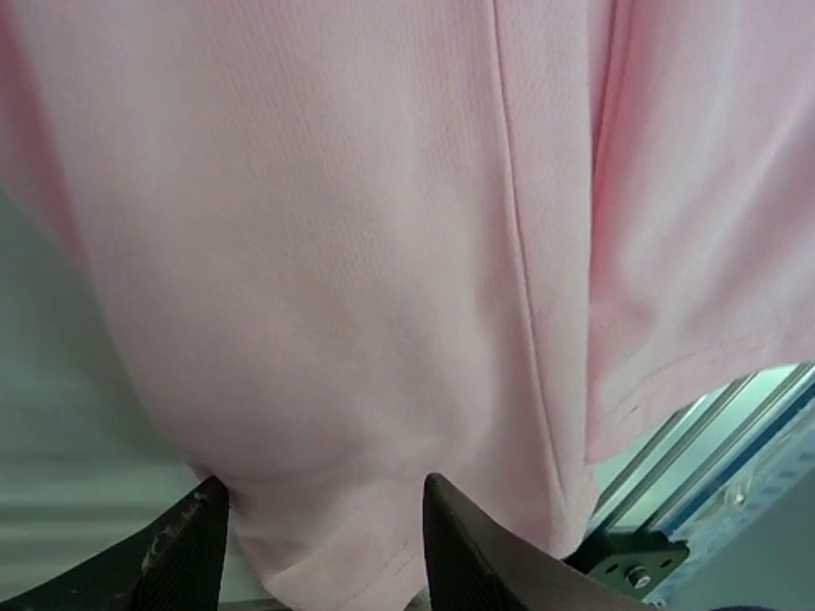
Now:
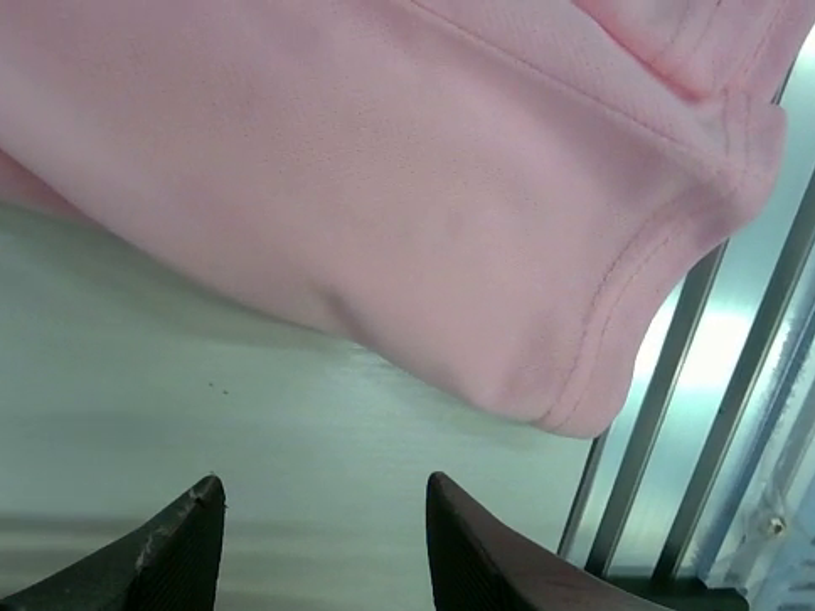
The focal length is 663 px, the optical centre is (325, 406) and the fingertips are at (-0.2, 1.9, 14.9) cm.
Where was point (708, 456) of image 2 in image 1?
[720, 451]
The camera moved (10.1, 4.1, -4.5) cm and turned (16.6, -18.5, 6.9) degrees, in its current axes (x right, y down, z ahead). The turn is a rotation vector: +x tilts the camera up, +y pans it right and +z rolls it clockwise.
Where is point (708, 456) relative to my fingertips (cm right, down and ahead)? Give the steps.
In image 1: (720, 451)
Lens distortion: small
With the camera's turn undone = (720, 451) rotated by (-16.6, 18.5, -6.9) degrees = (1159, 619)
Disparity in x = 1159 − 708 = 451 px
Pixels from centre = 1159 − 325 = 834 px
Depth = (focal length × move right − pixels from centre × move ahead) ÷ disparity = (663 × 10.1 − 834 × (-4.5)) ÷ 451 = (6696.3 − (-3753)) ÷ 451 = 10449.3 ÷ 451 = 23.2 cm
Right of the camera ≈ 13.6 cm
Down from the camera ≈ 1.8 cm
Offset = (right, down, depth) − fingertips = (13.6, 1.8, 23.2) − (-0.2, 1.9, 14.9) = (13.8, -0.1, 8.3) cm
Is that point where the fingertips would close? no
